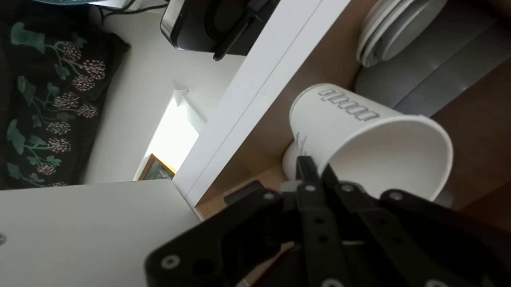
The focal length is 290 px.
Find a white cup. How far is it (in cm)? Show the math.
Pixel: (385, 148)
Edge pixels: (289, 118), (448, 174)
Apparent span = √((448 - 289)² + (174 - 118)²) = 169 px
Actual span ≈ 10.5 cm
Depth = focal length · actual span / apparent span = 290 · 10.5 / 169 = 18.0 cm
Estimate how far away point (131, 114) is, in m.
1.09
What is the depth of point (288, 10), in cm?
24.4
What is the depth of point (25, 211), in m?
0.21
